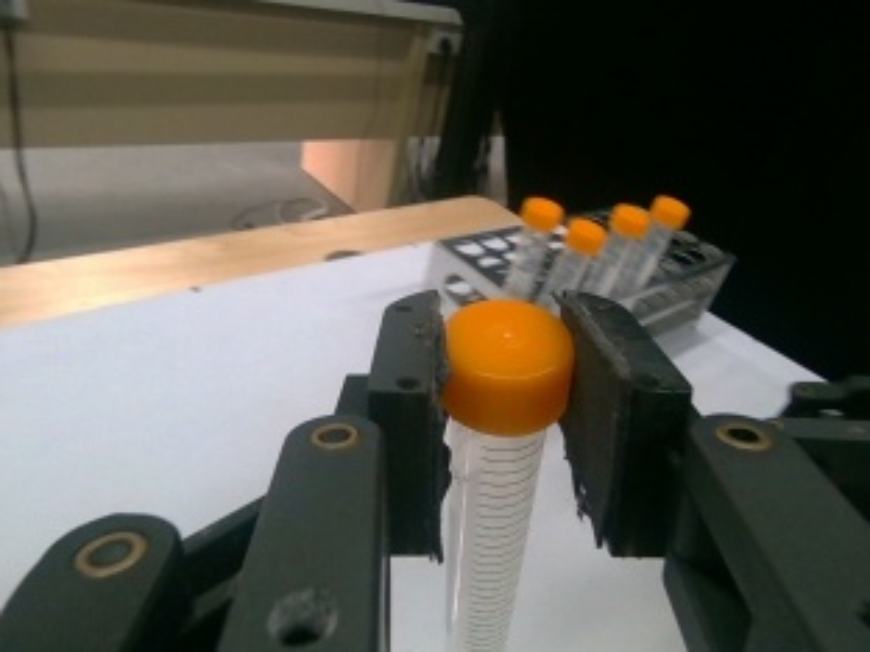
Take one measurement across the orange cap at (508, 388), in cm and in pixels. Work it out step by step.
Actual size ≈ 2.4 cm
Edge pixels: (506, 436), (512, 302)
Apparent size = √((512 − 506)² + (436 − 302)²) = 134 px
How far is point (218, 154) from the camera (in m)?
2.314
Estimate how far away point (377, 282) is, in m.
0.481
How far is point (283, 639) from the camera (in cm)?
4.8
